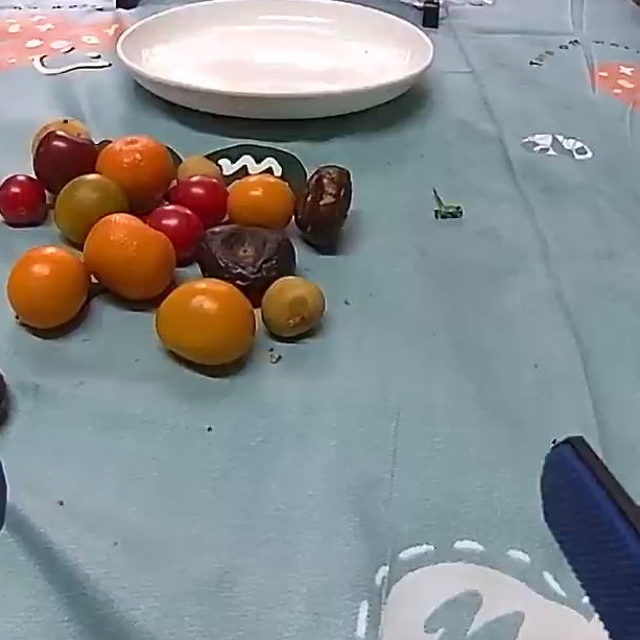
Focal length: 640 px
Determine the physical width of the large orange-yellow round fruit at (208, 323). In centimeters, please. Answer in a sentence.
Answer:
The estimated width of the large orange-yellow round fruit at (208, 323) is 4.2 centimeters.
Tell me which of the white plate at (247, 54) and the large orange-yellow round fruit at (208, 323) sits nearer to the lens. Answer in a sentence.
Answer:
Measured from the camera, the closer of the white plate at (247, 54) and the large orange-yellow round fruit at (208, 323) is the large orange-yellow round fruit.
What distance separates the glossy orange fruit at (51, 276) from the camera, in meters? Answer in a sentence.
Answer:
The range from the camera to the glossy orange fruit at (51, 276) is 0.277 meters.
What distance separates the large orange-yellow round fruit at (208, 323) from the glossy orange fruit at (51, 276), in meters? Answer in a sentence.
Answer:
The distance from the large orange-yellow round fruit at (208, 323) to the glossy orange fruit at (51, 276) is 0.078 meters.
